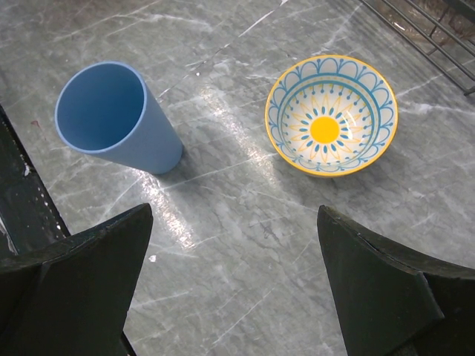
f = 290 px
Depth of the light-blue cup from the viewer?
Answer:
Approx. 31.4 centimetres
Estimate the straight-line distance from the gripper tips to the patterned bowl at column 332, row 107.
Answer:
Approx. 22.1 centimetres
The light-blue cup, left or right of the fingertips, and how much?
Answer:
Left by 14.0 centimetres
